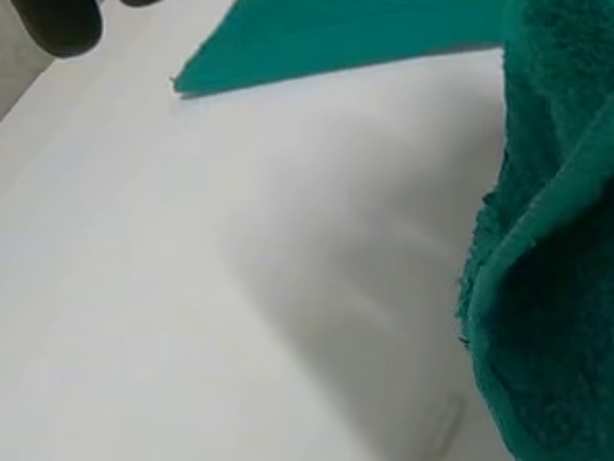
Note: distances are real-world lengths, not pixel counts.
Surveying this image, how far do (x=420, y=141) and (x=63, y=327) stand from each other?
180mm

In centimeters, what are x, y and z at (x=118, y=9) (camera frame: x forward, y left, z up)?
(60.9, 14.1, 16.7)

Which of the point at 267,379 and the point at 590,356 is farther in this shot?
the point at 267,379

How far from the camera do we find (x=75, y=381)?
306 mm

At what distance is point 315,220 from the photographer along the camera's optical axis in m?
0.254

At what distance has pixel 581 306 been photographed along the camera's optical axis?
0.158 meters

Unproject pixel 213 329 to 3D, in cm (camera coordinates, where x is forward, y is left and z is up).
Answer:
(25.9, 2.9, -3.1)

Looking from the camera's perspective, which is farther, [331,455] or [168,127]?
[168,127]

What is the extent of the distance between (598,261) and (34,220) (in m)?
0.357

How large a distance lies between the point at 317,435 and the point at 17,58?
0.547 meters

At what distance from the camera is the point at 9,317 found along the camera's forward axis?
39.1 centimetres

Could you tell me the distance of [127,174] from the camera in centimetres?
38.6

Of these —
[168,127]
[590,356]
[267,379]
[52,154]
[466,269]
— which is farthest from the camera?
[52,154]

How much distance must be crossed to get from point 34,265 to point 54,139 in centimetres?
13.4

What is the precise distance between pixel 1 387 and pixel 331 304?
0.623 ft

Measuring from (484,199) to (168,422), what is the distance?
0.390ft

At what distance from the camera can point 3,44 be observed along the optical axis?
650 millimetres

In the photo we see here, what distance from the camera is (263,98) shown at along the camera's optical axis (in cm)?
32.9

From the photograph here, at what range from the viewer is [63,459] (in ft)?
0.923

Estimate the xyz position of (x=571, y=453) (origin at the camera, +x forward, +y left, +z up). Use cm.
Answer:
(14.5, -4.7, -4.0)

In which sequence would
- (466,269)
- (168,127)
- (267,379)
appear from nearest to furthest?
(466,269) < (267,379) < (168,127)

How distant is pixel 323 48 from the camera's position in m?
0.313
